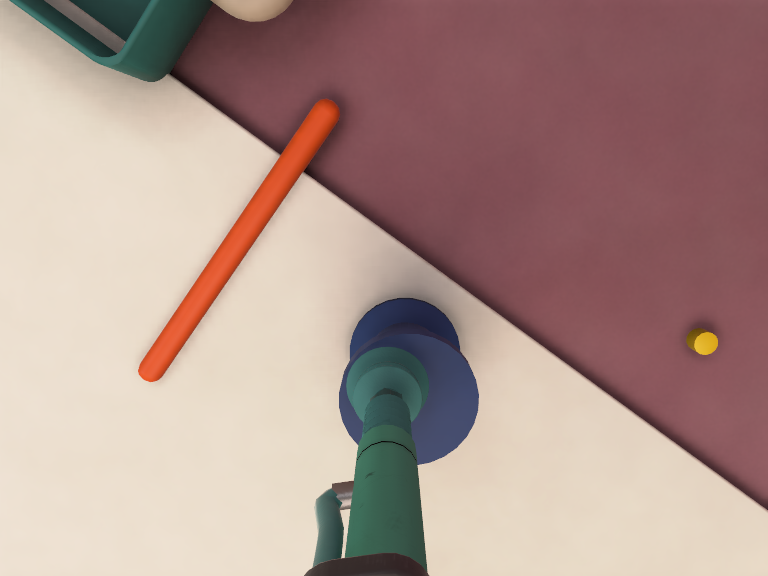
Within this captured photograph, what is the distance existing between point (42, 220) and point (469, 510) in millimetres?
265

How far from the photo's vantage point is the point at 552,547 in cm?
31.5

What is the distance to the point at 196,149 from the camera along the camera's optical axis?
0.274 m

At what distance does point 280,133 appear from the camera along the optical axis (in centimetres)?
27.9

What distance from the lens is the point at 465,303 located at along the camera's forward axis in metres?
0.288

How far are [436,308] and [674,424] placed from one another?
146mm

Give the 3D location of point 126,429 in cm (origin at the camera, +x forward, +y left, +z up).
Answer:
(30.3, 13.6, -7.5)

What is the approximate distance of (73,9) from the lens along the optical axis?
0.262 metres

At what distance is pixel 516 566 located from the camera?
12.51 inches

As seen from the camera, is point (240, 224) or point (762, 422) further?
point (762, 422)

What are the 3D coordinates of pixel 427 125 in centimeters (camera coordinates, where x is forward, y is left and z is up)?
(27.8, -2.1, 7.9)

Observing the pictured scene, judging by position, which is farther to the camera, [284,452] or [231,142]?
[284,452]

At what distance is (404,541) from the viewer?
11.9 cm

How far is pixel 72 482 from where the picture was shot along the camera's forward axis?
309mm

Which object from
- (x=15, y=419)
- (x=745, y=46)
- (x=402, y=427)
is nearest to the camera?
(x=402, y=427)

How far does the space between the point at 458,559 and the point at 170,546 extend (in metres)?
0.159

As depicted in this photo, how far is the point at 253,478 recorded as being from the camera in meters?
0.308

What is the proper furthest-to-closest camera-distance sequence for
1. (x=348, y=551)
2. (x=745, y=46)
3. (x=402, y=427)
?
(x=745, y=46) → (x=402, y=427) → (x=348, y=551)

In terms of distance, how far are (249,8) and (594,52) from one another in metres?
0.159

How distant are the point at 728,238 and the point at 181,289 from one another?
0.276 m

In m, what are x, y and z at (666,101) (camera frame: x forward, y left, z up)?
(0.275, -0.135, 0.089)

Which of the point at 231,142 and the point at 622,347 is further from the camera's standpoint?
the point at 622,347
